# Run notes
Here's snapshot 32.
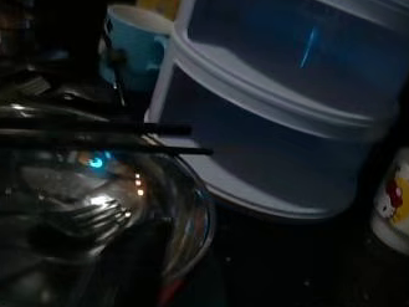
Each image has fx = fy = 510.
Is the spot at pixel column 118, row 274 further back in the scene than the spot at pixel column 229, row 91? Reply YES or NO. NO
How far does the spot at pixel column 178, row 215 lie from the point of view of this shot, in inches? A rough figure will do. Roughly 12 inches
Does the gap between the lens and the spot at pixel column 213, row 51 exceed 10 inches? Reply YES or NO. YES
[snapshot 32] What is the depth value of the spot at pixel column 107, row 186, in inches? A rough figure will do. Roughly 12 inches
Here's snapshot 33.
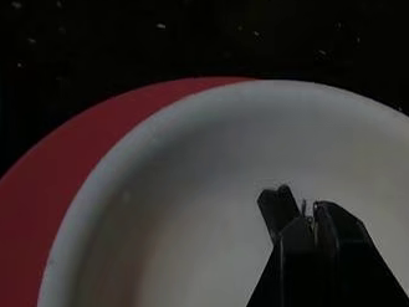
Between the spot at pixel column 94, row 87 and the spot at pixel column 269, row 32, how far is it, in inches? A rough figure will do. Roughly 4 inches
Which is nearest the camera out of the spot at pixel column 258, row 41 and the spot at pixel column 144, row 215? The spot at pixel column 144, row 215
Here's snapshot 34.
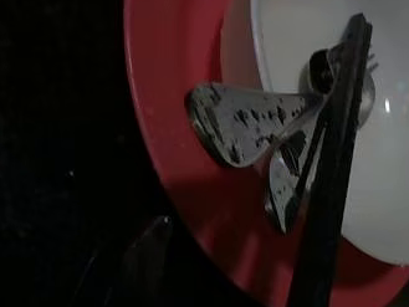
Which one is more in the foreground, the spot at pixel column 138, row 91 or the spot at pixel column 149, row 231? The spot at pixel column 149, row 231
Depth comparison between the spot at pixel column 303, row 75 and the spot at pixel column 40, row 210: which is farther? The spot at pixel column 303, row 75
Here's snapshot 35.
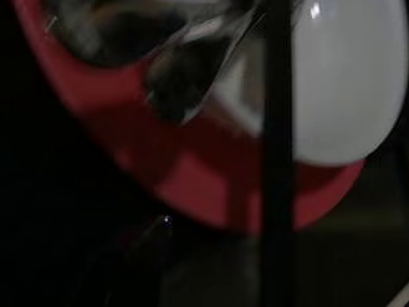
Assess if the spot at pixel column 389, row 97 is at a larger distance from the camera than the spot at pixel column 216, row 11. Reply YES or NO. YES
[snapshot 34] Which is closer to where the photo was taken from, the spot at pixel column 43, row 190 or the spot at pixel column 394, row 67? The spot at pixel column 43, row 190
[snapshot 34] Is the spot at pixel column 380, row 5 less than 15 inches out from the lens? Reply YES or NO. YES
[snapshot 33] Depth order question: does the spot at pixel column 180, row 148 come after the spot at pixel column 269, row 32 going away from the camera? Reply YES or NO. NO
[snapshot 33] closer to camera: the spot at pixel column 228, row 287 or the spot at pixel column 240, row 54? The spot at pixel column 228, row 287
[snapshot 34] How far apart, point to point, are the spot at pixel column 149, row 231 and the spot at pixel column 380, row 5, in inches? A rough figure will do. Roughly 7 inches
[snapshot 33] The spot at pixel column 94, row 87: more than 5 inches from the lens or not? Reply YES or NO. YES
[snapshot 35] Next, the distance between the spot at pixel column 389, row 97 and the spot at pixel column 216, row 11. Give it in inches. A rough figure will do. Roughly 4 inches
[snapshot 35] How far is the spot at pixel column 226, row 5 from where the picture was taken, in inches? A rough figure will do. Roughly 6 inches
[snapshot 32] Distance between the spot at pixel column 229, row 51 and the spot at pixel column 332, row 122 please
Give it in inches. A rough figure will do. Roughly 4 inches
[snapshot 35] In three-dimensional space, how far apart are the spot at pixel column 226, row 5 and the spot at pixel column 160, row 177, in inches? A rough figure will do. Roughly 3 inches
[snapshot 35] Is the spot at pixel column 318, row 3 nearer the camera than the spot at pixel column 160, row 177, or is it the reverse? The spot at pixel column 160, row 177
